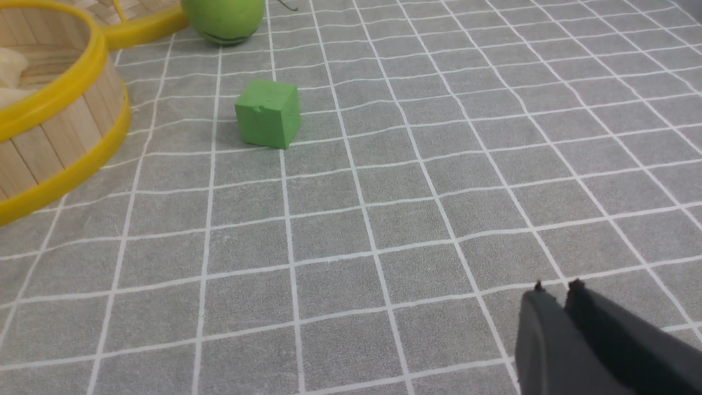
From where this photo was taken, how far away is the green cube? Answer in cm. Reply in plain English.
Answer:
34.2 cm.
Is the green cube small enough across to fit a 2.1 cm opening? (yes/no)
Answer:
no
